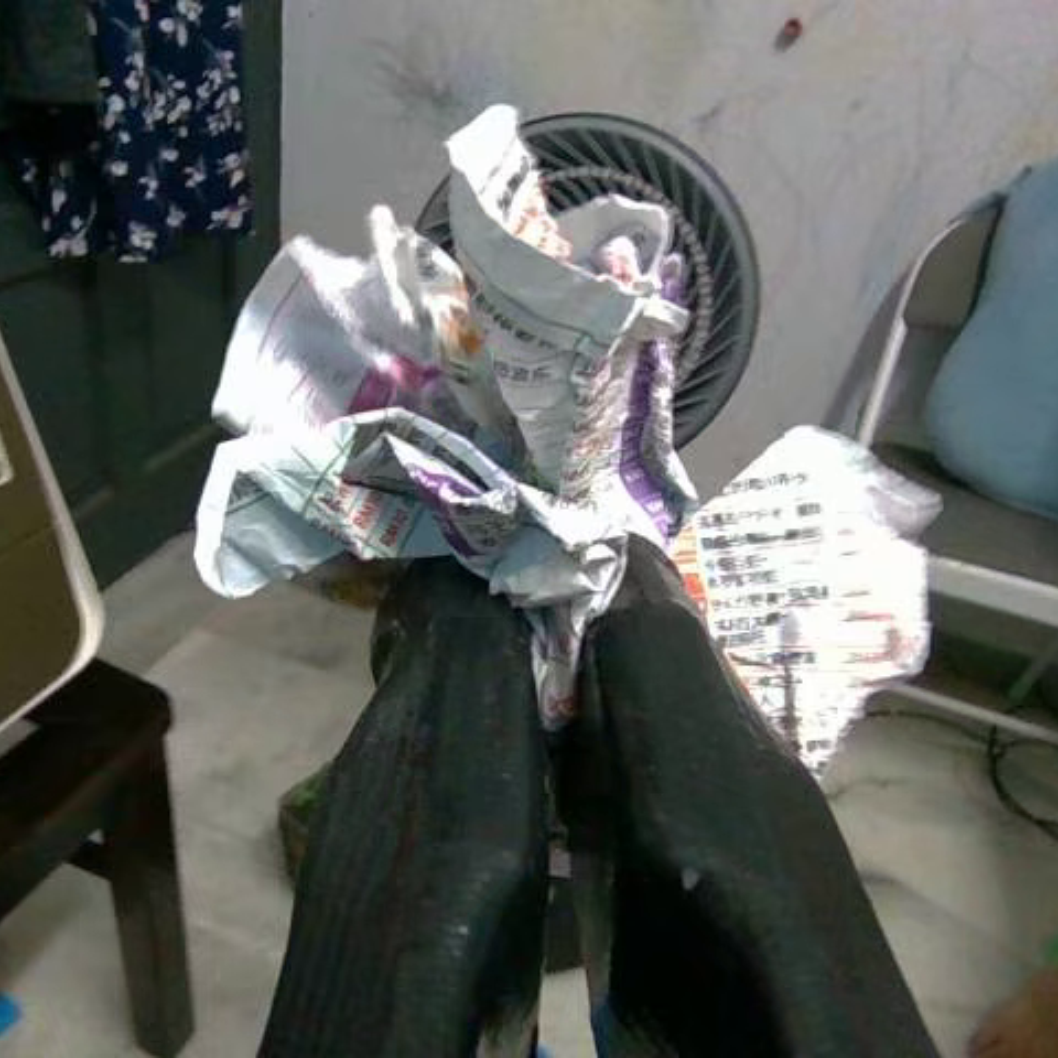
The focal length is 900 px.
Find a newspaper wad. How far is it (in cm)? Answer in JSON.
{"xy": [803, 563], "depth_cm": 10.8}
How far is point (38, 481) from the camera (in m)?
0.46
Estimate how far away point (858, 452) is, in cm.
11.3
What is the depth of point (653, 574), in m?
0.08
